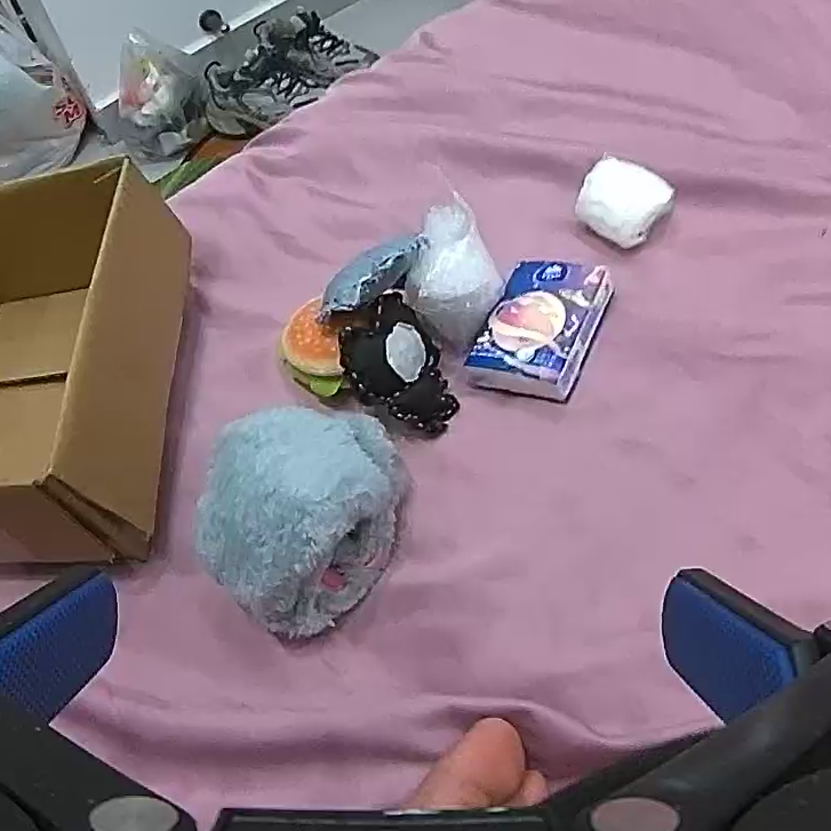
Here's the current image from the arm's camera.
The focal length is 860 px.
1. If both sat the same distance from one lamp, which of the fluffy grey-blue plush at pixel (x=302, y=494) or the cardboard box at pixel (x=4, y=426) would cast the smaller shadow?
The fluffy grey-blue plush
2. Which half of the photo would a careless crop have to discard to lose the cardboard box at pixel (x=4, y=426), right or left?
Left
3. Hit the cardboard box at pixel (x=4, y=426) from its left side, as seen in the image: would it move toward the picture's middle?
Yes
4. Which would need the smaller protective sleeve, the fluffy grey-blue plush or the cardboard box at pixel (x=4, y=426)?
The fluffy grey-blue plush
